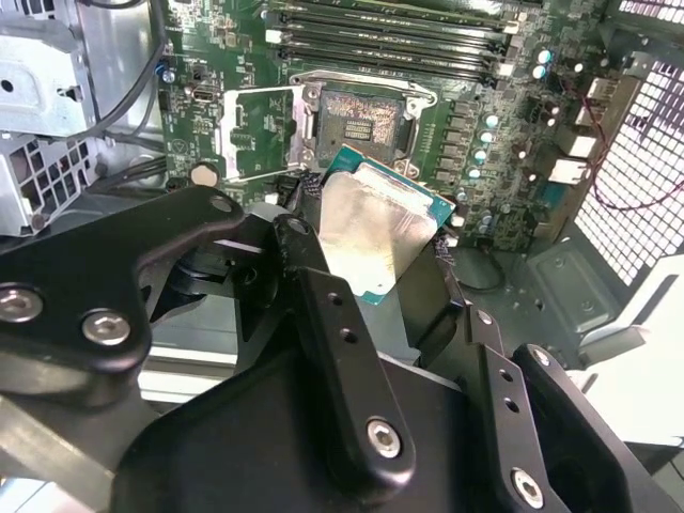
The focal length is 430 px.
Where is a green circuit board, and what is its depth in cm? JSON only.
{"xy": [238, 53], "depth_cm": 28.0}
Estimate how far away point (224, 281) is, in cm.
10.6
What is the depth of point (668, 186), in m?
0.23
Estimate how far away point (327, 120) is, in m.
0.30
